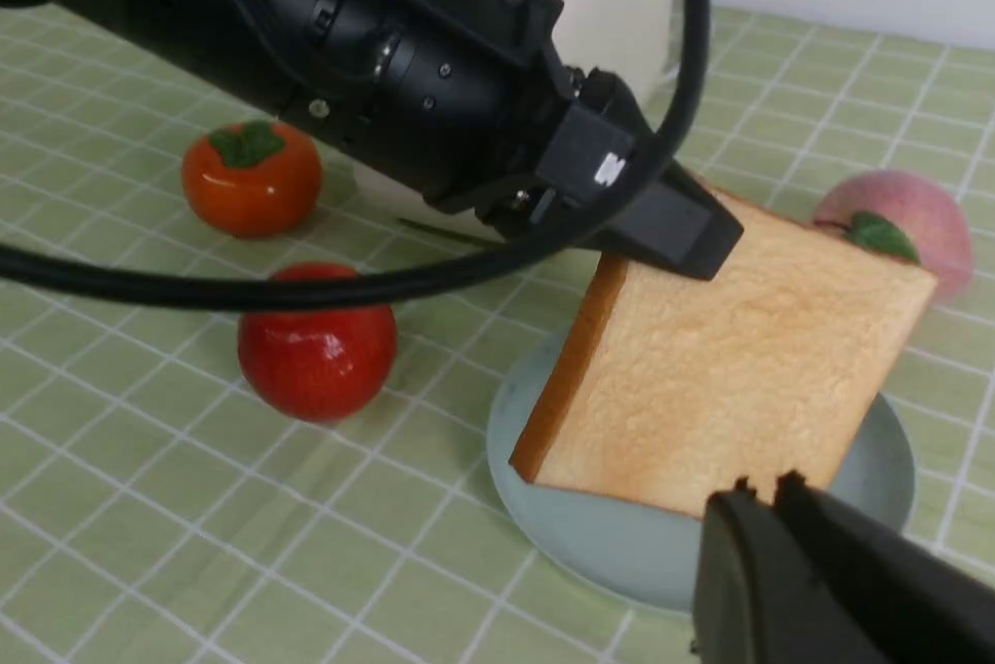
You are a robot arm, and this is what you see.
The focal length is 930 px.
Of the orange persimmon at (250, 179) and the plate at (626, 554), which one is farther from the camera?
the orange persimmon

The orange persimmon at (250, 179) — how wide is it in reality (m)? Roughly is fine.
~0.09m

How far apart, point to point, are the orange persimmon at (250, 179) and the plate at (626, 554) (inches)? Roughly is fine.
~12in

